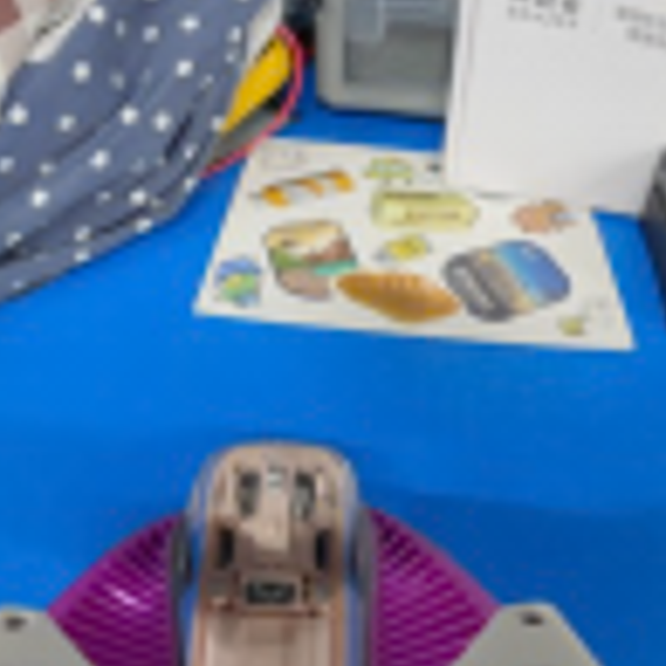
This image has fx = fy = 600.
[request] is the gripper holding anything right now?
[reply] no, it looks empty
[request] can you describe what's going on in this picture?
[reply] a gripper with purple ribbed parts is pointed at a bright blue surface. a pale sheet with colorful pictures on it lies further back, next to a white panel with some printing. there's dark blue fabric with white dots on the left and a grey box-like thing at the back.
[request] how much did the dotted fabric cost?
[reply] can't tell from the photo
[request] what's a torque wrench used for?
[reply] it tightens bolts or nuts to a specific torque so they're not too loose or too tight.
[request] How far back from the lens is the blue table at (113, 401)? Round it.
[reply] about 24 cm
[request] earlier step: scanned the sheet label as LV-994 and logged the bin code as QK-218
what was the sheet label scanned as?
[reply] LV-994
